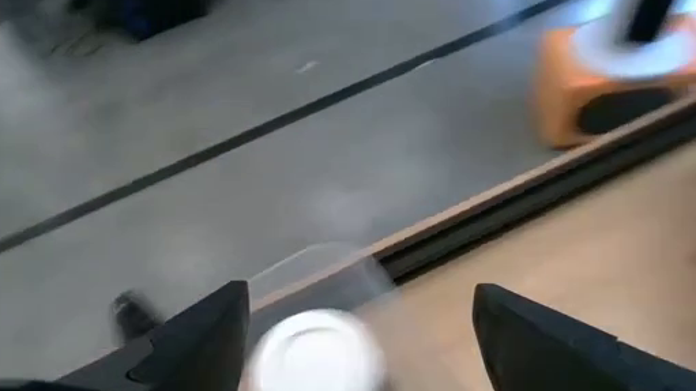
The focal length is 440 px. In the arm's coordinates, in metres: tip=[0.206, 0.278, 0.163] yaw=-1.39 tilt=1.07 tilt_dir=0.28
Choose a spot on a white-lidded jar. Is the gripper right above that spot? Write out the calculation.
White-lidded jar: pixel (316, 372)
Going straight down, the gripper lands at: (368, 385)
Gap right in the picture: about -0.018 m
Gap up in the picture: about 0.004 m
Picture right, in the arm's axes = (cos(yaw), sin(yaw)) = (cos(-1.39), sin(-1.39)) = (0.180, -0.984)
Picture up, in the arm's axes = (-sin(yaw), cos(yaw)) = (0.984, 0.180)
Move = gap right * picture right + gap up * picture up = -0.018 * (0.180, -0.984) + 0.004 * (0.984, 0.180) = (0.001, 0.018) m
Goal = tip + move = (0.206, 0.278) + (0.001, 0.018) = (0.207, 0.296) m
Length of the move = sqrt(0.001^2 + 0.018^2) = 0.018 m
Lined up (within 0.02 m)? 0.018 < 0.02, so yes
